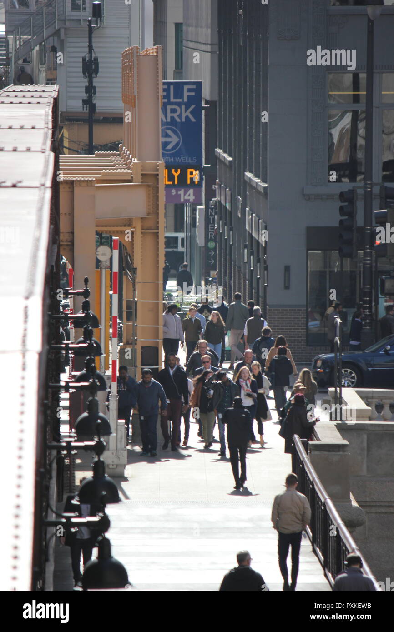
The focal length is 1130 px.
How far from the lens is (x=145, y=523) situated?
14.4m

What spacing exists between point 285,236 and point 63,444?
22543mm

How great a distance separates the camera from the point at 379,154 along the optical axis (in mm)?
29406

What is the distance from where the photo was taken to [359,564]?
9750 mm

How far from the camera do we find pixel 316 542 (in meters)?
13.5

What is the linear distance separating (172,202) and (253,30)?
874 cm

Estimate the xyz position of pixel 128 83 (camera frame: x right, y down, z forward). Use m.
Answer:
(-1.39, -4.75, 23.00)

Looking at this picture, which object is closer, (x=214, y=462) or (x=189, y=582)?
(x=189, y=582)

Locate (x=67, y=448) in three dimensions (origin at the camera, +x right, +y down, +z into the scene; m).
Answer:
(-0.84, 0.86, 7.30)

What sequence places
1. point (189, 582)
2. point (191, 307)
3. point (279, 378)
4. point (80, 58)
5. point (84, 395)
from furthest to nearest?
point (80, 58) → point (191, 307) → point (279, 378) → point (84, 395) → point (189, 582)

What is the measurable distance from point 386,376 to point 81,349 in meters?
15.3

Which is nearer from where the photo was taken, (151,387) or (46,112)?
(46,112)

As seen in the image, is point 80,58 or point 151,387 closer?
point 151,387

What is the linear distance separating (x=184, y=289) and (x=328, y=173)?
1090 cm

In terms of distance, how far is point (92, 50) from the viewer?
1709 inches

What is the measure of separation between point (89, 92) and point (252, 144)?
9040 millimetres

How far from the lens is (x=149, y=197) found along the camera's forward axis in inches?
826

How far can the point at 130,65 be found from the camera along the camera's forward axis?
22797 millimetres

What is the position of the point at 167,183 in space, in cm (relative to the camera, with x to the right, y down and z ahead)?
(-75, -340, 2888)

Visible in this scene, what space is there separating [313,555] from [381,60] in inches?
745

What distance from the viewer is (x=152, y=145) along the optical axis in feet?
69.3

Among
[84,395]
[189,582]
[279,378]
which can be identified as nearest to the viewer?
[189,582]

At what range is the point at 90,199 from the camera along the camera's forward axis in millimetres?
18609
